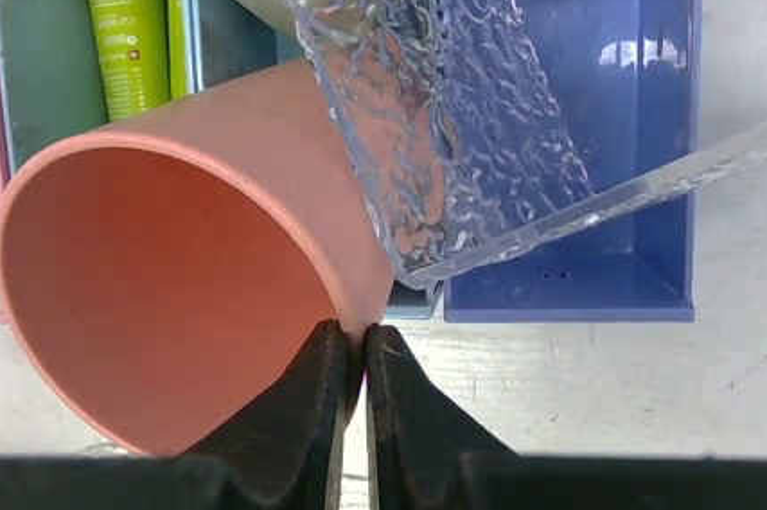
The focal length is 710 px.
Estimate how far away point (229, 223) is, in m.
0.21
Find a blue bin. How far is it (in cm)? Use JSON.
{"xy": [617, 49], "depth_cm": 26.1}
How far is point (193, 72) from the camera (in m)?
0.22
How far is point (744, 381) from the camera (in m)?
0.28
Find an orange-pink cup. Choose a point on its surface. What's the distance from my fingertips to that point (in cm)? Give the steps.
Where the fingertips would meet: at (354, 338), depth ≈ 14.9 cm
Orange-pink cup: at (175, 246), depth ≈ 19.8 cm
Ahead = object depth − fingertip depth = 19.8 − 14.9 = 4.9 cm
Right of the fingertips ≈ -5.1 cm
Down from the fingertips ≈ -1.9 cm
Distance = √(ahead² + right² + down²) = √(4.9² + (-5.1)² + (-1.9)²) = 7.3 cm
